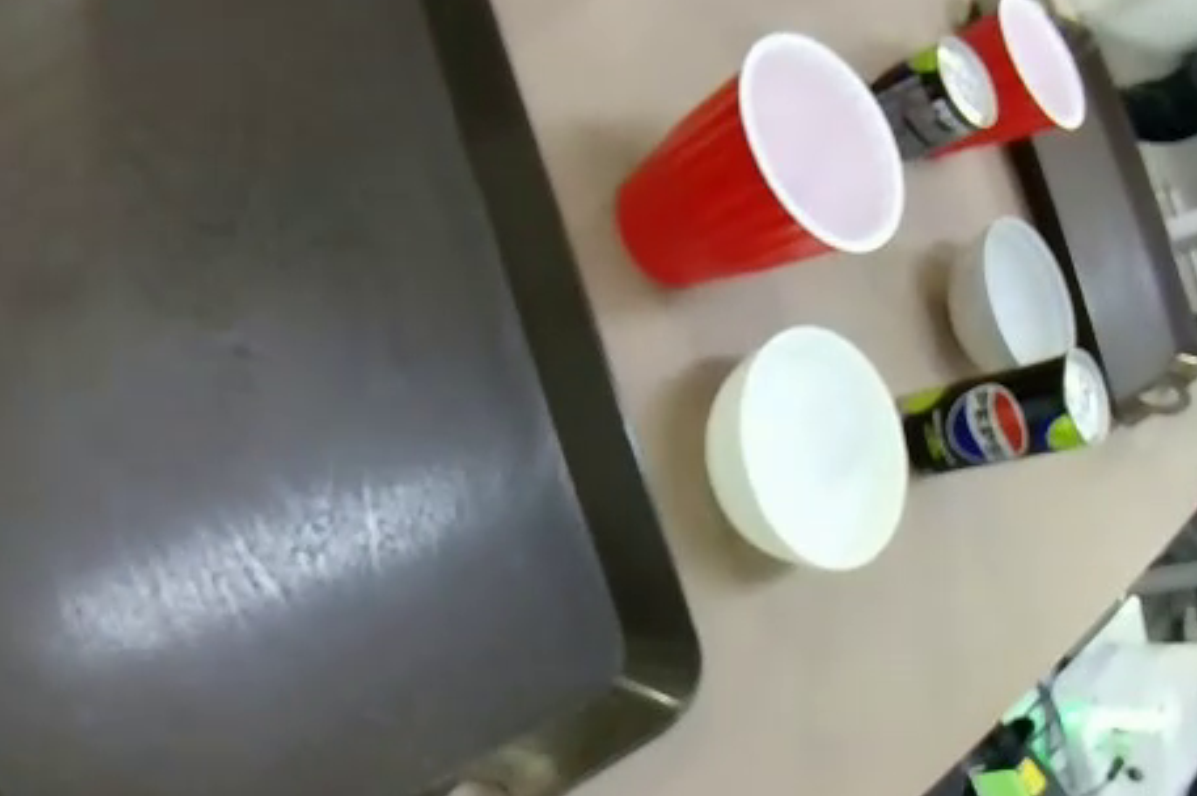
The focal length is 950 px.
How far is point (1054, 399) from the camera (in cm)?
45.9
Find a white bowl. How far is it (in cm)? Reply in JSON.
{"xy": [805, 454], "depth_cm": 43.8}
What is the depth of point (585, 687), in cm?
37.5
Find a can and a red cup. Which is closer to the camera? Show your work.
Can: at (1049, 407), depth ≈ 46.3 cm
Red cup: at (711, 197), depth ≈ 37.5 cm
Compare the depths: 37.5 < 46.3
Closer: red cup
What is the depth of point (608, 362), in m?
0.376
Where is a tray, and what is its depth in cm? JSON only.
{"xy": [257, 538], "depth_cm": 29.9}
